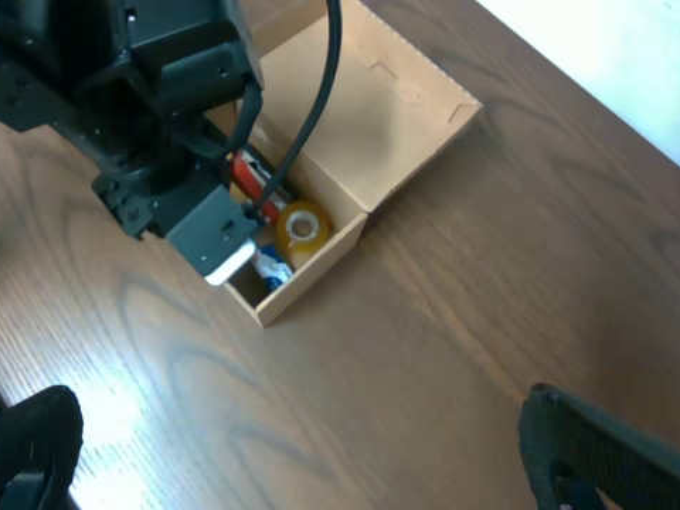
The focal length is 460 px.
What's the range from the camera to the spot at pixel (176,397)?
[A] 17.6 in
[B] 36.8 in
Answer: A
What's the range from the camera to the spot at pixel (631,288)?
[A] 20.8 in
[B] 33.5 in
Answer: A
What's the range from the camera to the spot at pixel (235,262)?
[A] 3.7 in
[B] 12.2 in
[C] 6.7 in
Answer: B
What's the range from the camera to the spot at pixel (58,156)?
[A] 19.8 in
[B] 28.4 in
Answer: A
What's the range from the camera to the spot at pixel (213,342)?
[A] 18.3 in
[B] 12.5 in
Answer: A
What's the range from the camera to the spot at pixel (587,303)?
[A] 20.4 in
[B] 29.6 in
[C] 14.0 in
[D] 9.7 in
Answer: A
